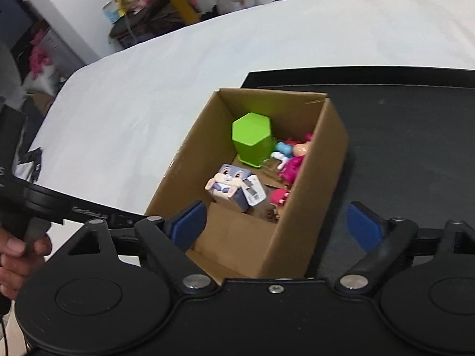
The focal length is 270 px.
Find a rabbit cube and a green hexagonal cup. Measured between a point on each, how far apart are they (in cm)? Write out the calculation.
Rabbit cube: at (229, 181), depth ≈ 30.1 cm
Green hexagonal cup: at (252, 137), depth ≈ 30.9 cm
Gap across the image ≈ 5.7 cm
Depth gap = 30.9 - 30.1 = 0.8 cm
Distance = √(gap across the image² + depth gap²) = √(5.7² + 0.8²) = 5.8 cm
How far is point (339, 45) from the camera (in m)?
0.455
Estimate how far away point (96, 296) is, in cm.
4.3
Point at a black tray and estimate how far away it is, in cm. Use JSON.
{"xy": [429, 148], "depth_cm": 28.7}
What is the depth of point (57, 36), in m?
1.353
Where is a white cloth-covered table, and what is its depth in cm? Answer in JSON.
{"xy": [160, 82], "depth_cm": 62.2}
